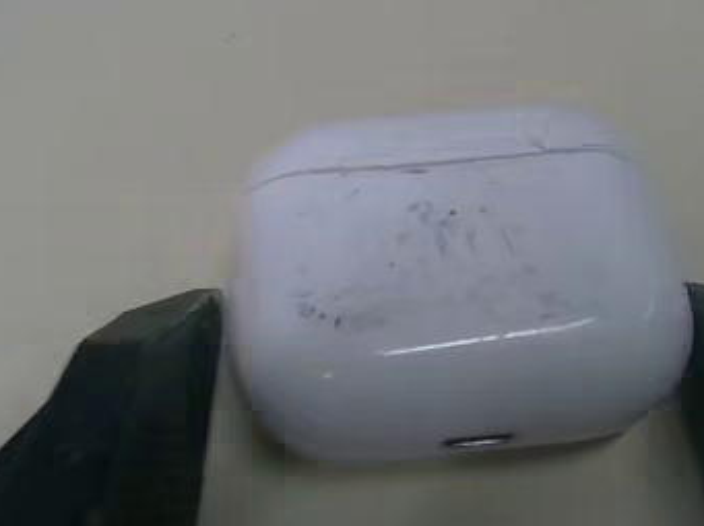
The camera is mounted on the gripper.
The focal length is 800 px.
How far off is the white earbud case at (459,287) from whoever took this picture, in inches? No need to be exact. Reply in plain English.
The distance between the lens and the white earbud case at (459,287) is 3 inches.
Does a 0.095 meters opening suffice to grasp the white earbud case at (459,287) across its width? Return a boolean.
true
